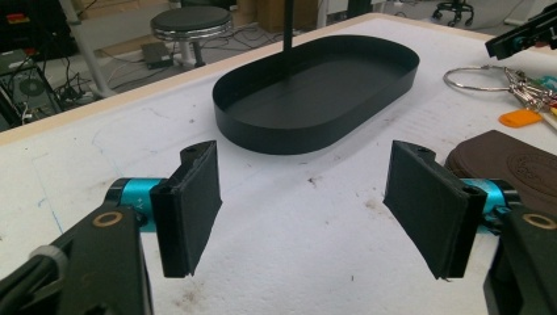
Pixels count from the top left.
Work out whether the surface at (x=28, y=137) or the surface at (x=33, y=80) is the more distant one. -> the surface at (x=33, y=80)
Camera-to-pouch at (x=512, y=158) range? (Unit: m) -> about 0.22 meters
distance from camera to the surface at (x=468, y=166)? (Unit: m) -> about 0.21 meters
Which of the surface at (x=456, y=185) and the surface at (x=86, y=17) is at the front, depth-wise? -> the surface at (x=456, y=185)
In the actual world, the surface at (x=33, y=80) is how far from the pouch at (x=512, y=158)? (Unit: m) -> about 1.65 meters
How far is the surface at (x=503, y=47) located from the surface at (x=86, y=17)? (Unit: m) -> about 1.93 meters
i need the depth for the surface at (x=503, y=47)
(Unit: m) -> about 0.38 meters
